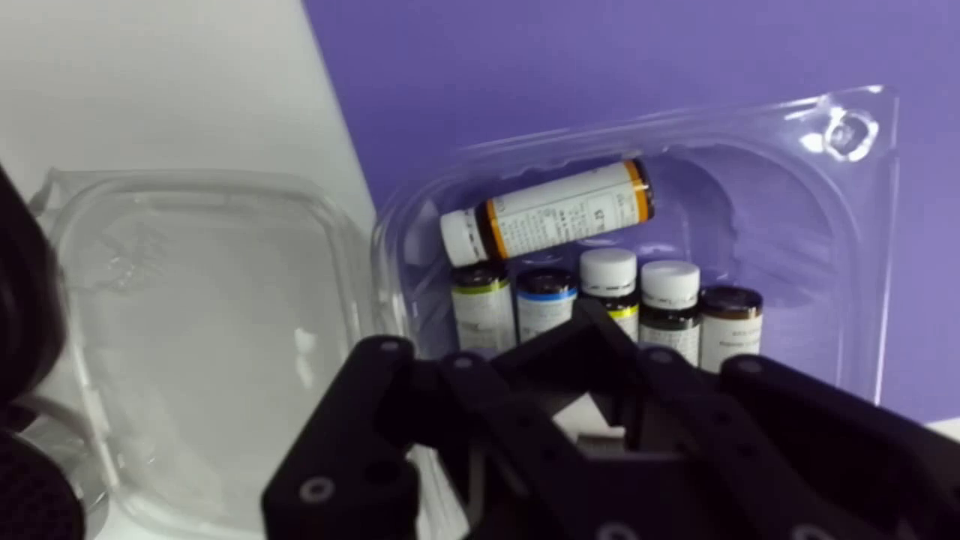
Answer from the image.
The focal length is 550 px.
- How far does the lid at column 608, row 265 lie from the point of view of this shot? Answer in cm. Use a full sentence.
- The camera is separated from the lid at column 608, row 265 by 20.7 centimeters.
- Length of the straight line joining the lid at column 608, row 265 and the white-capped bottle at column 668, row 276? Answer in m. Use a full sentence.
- The distance separating the lid at column 608, row 265 and the white-capped bottle at column 668, row 276 is roughly 0.024 meters.
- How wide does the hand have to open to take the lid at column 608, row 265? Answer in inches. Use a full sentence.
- The breadth of the lid at column 608, row 265 is about 0.8 inches.
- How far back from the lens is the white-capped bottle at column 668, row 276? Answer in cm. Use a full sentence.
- The white-capped bottle at column 668, row 276 sits 21.0 centimeters from the camera.
